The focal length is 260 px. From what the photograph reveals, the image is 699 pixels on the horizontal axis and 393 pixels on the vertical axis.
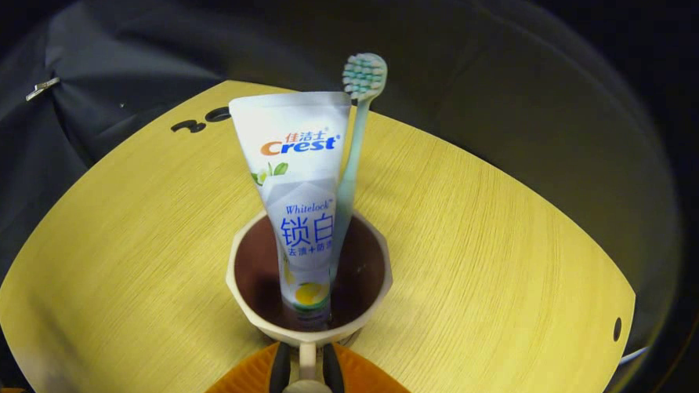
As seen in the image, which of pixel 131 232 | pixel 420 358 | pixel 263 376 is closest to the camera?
pixel 263 376

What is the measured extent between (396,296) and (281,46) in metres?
0.505

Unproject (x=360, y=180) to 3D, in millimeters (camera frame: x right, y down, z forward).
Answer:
(17, -26, 372)

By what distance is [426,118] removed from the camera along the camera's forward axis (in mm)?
433

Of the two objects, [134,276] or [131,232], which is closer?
[134,276]

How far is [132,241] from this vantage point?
0.885 ft

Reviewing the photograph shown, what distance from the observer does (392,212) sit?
13.35 inches

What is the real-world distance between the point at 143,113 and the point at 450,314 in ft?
2.823

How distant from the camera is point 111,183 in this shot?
1.147 feet

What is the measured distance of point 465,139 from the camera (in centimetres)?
43.0

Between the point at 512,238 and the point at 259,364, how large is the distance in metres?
0.386

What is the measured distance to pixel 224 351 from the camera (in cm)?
19.6

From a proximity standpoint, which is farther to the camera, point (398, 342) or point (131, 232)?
point (131, 232)

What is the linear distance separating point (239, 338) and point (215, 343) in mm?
31

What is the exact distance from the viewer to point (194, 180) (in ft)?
1.162

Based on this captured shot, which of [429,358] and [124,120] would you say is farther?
[124,120]

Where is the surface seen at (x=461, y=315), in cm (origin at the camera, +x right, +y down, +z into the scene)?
(14.2, 15.2, 25.1)

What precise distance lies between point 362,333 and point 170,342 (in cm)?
22.7

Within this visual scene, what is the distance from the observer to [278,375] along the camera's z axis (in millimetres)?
76

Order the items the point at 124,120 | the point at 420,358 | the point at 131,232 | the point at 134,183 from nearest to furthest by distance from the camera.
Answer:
the point at 420,358, the point at 131,232, the point at 134,183, the point at 124,120

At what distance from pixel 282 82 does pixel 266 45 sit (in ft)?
0.359

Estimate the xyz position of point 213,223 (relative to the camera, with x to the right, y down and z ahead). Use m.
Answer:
(-0.183, 0.038, 0.303)

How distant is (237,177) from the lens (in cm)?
36.1
